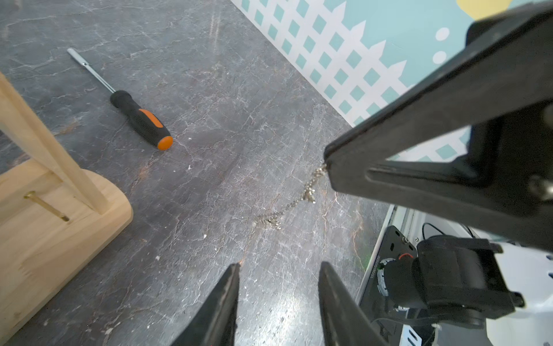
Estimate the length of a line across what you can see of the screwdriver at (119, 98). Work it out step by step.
Physical size ≈ 21.1 cm
Edge pixels: (67, 49), (170, 146)
Size in pixels = √((170 − 67)² + (146 − 49)²) = 141 px
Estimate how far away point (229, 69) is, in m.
0.413
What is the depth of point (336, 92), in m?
0.551
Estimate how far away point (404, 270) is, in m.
0.287
